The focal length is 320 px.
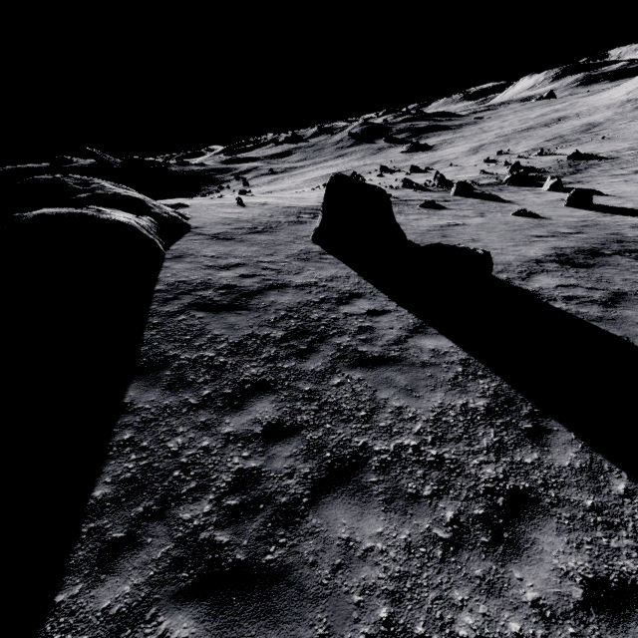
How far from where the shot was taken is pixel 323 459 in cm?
463

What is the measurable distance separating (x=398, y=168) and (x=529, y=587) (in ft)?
224

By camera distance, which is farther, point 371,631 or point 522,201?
point 522,201

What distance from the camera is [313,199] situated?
23797mm

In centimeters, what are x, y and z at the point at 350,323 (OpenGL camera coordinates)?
(75, -11, -758)

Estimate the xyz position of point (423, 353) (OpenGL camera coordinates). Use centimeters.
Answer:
(216, -71, -661)

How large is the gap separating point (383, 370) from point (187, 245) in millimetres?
9309

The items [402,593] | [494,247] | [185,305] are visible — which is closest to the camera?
[402,593]

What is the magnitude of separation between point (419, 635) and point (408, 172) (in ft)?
185

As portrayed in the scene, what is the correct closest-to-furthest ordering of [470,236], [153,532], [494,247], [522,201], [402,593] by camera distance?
1. [402,593]
2. [153,532]
3. [494,247]
4. [470,236]
5. [522,201]

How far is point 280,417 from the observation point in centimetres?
526

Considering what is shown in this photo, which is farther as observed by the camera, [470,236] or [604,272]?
[470,236]

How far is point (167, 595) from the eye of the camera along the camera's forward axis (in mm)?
3373

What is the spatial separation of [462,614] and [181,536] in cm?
315

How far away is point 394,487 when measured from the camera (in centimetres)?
424

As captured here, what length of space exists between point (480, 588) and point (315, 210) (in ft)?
61.0

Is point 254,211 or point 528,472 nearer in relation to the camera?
point 528,472

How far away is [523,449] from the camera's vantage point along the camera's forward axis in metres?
4.67

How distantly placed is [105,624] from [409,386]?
4954 millimetres

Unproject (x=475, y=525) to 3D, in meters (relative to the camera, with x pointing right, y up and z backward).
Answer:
(1.87, -2.48, -3.83)

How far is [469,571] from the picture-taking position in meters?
3.46

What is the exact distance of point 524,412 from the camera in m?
5.24

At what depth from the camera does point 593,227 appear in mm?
15297
